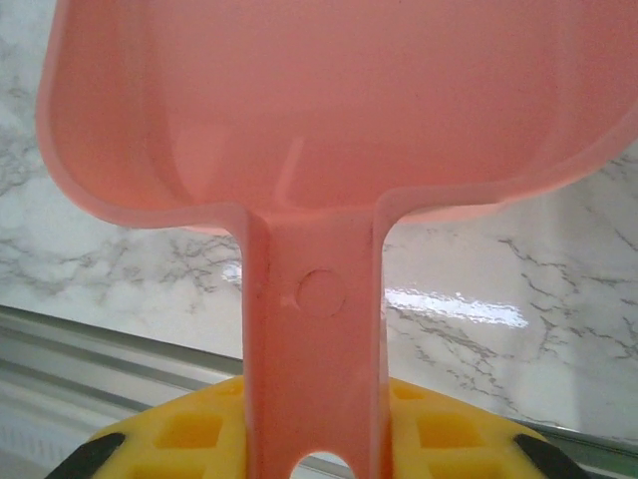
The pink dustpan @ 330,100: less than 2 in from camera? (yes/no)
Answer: no
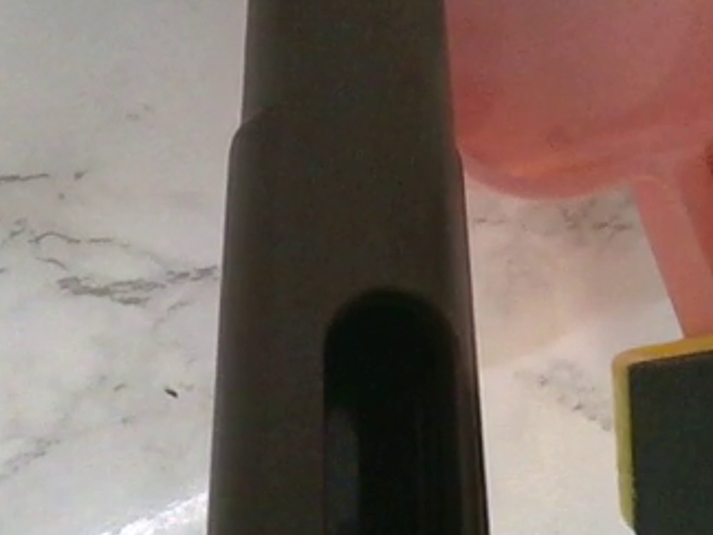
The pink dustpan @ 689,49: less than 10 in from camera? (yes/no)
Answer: yes
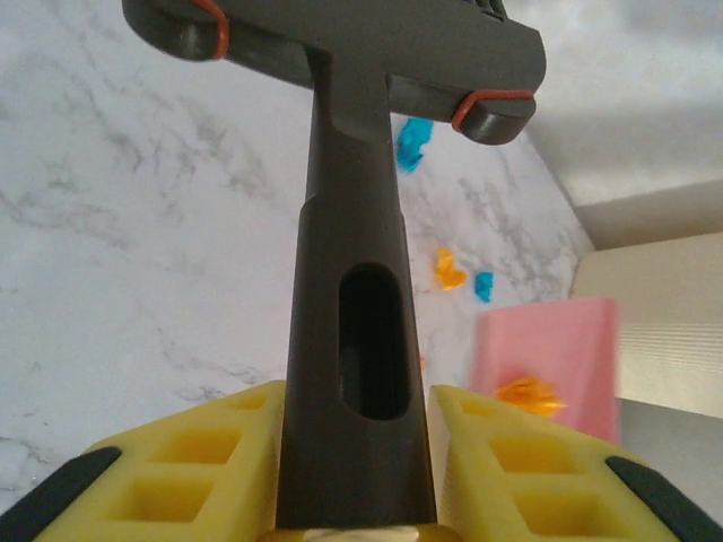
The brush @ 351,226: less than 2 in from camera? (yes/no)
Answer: no
